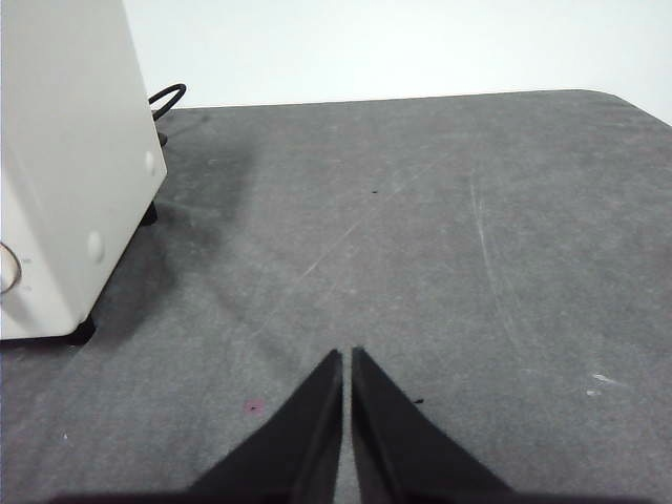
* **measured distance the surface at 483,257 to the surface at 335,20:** 421 mm
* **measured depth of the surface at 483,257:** 356 mm
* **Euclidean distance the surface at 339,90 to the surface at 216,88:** 171 mm
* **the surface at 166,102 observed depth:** 626 mm
